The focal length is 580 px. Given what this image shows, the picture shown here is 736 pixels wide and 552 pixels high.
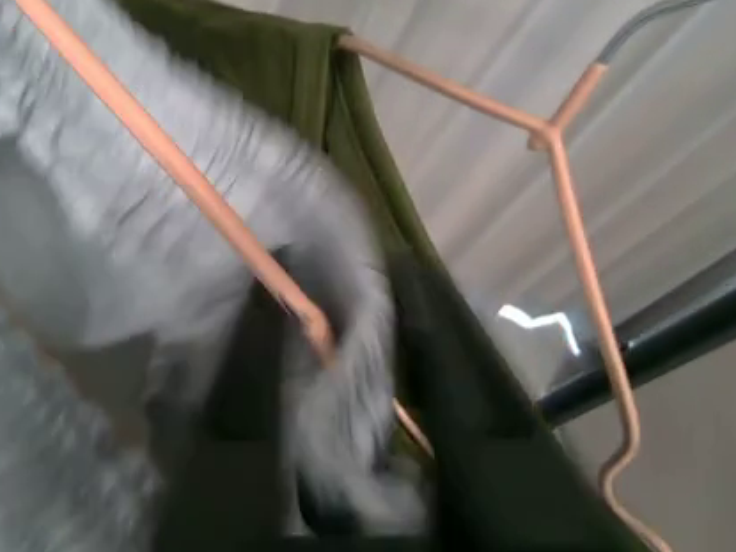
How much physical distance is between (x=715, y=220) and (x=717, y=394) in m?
0.395

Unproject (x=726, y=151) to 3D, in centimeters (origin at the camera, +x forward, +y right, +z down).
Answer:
(121.4, 69.6, -24.4)

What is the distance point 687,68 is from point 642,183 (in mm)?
268

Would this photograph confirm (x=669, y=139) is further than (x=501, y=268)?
No

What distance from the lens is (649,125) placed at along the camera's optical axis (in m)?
1.121

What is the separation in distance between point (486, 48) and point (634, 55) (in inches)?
9.71

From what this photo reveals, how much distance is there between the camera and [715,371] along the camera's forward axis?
4.371 ft

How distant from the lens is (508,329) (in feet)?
5.522

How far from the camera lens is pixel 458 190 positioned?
123.1 cm

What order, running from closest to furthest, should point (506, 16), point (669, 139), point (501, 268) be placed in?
point (506, 16), point (669, 139), point (501, 268)

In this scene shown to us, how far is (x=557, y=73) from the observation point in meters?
1.023

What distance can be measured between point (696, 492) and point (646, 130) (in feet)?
2.553

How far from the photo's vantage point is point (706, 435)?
1322mm

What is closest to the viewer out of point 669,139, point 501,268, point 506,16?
point 506,16

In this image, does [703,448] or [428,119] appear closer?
[428,119]

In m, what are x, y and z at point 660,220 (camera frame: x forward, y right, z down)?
(1.385, 0.654, -0.125)

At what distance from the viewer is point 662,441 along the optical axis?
4.576ft

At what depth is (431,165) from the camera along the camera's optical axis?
115.4 cm

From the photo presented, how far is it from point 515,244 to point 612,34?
516mm

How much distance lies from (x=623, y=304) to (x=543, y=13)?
3.229 feet

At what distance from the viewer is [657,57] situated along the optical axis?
1.006m

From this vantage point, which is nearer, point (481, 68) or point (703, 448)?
point (481, 68)

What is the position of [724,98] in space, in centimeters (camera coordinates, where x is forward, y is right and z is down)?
(108.7, 62.1, -31.2)
